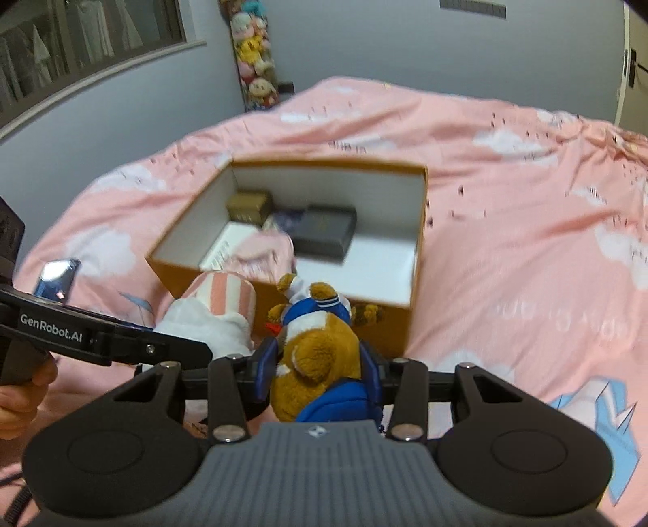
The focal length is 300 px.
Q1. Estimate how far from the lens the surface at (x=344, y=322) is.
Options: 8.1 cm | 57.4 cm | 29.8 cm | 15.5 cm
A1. 15.5 cm

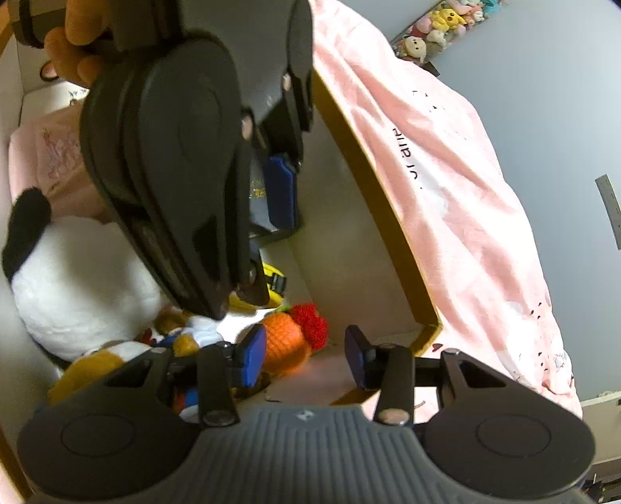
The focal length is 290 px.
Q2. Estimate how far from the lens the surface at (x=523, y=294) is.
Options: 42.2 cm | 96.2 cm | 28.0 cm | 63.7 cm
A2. 42.2 cm

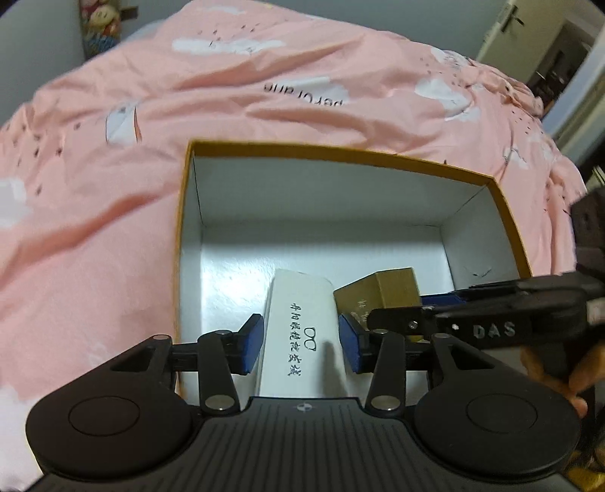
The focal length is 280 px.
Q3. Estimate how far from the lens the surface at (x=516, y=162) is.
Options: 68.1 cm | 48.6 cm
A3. 48.6 cm

